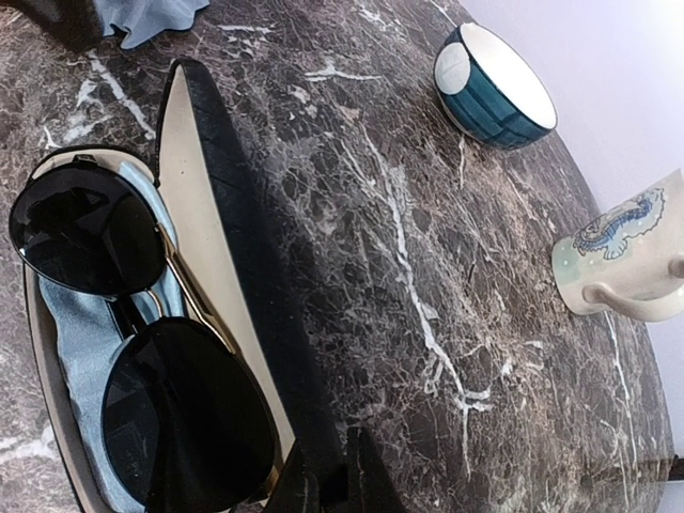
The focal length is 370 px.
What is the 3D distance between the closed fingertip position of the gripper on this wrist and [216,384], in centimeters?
4.2

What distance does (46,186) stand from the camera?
0.344 feet

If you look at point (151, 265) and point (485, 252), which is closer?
point (151, 265)

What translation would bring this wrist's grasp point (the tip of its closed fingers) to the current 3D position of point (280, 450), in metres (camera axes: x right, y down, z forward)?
(-0.016, 0.006, 0.006)

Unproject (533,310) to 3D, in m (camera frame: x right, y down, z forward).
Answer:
(0.155, 0.041, 0.251)

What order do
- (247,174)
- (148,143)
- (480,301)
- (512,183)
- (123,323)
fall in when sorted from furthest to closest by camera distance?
(512,183) > (480,301) > (148,143) > (123,323) > (247,174)

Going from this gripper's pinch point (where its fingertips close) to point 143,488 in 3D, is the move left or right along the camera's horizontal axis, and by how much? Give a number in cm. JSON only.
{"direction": "left", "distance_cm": 6.1}

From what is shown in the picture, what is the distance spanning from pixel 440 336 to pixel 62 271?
7.37 inches

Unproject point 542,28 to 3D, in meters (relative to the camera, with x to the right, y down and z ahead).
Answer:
(0.294, -0.320, 0.384)

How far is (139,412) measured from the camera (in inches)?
3.76

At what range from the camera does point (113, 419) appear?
0.09m

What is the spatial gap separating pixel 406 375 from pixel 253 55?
0.22m

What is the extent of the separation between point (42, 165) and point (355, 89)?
205mm

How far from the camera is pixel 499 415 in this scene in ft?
0.66

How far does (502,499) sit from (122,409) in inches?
8.76

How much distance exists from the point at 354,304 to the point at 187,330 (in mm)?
93

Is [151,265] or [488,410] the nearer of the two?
[151,265]

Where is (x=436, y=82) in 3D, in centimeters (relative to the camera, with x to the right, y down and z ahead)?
(8.3, -13.8, 25.9)

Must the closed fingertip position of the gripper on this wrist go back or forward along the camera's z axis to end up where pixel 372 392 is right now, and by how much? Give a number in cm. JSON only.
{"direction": "forward", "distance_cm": 7.7}

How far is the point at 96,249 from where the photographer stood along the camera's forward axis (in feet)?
0.35

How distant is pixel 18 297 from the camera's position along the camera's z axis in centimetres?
11.3

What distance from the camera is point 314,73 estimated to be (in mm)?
231

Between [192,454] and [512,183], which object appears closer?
[192,454]

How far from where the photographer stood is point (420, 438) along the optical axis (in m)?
0.17

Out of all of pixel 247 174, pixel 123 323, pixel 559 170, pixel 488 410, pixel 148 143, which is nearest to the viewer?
pixel 247 174

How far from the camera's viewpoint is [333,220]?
195 mm

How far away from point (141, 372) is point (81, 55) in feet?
0.62
